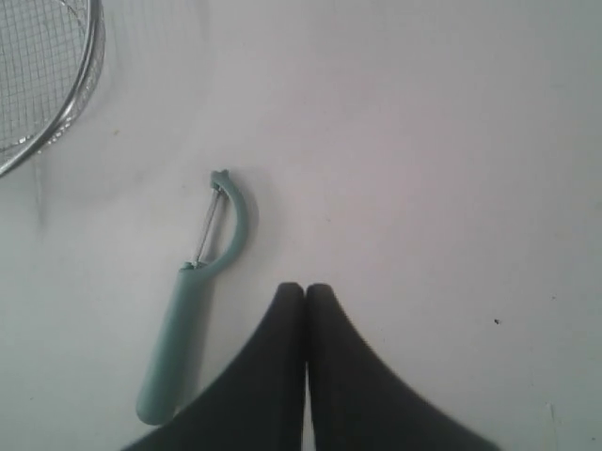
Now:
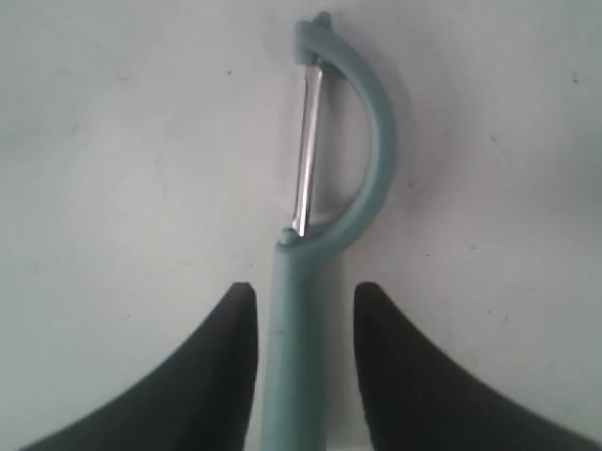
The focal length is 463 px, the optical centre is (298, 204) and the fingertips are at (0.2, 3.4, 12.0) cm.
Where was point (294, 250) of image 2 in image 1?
[184, 270]
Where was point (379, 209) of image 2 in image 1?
[233, 262]
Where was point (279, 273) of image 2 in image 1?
[178, 283]
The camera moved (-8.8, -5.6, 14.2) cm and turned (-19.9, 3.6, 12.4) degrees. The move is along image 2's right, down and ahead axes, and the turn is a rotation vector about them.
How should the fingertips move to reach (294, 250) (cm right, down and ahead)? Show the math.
Same point in image 1: (184, 270)
Lens distortion: small
With the camera's turn undone = (184, 270) rotated by (19.9, -3.6, -12.4) degrees = (152, 135)
Shift in x = 152 - 294 = -142 px
Pixels from centre = 152 - 298 = -146 px
Depth = (focal length · move right - pixels from centre · move ahead) / shift = (463 · (-8.8) - (-146) · 14.2) / (-142) = (-4074.4 - (-2073.2)) / (-142) = -2001.2 / (-142) = 14.1 cm
Right of the camera = (x - centre x) · depth / focal length = (294 - 298) · 14.1 / 463 = -0.1 cm
Down from the camera = (y - centre y) · depth / focal length = (250 - 204) · 14.1 / 463 = 1.4 cm
From the fingertips = (right, down, depth) - fingertips = (-0.1, 1.4, 14.1) - (0.2, 3.4, 12.0) = (-0.3, -2.0, 2.1) cm
Between the fingers? no
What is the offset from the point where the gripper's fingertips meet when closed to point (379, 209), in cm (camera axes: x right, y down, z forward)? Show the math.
Same point in image 1: (233, 262)
Lens distortion: small
With the camera's turn undone = (233, 262) rotated by (19.9, -3.6, -12.4) degrees = (199, 117)
Shift in x = 199 - 379 = -180 px
Pixels from centre = 199 - 298 = -99 px
Depth = (focal length · move right - pixels from centre · move ahead) / shift = (463 · (-8.8) - (-99) · 14.2) / (-180) = (-4074.4 - (-1405.8)) / (-180) = -2668.6 / (-180) = 14.8 cm
Right of the camera = (x - centre x) · depth / focal length = (379 - 298) · 14.8 / 463 = 2.6 cm
Down from the camera = (y - centre y) · depth / focal length = (209 - 204) · 14.8 / 463 = 0.2 cm
From the fingertips = (right, down, depth) - fingertips = (2.6, 0.2, 14.8) - (0.2, 3.4, 12.0) = (2.4, -3.2, 2.8) cm
Between the fingers? no
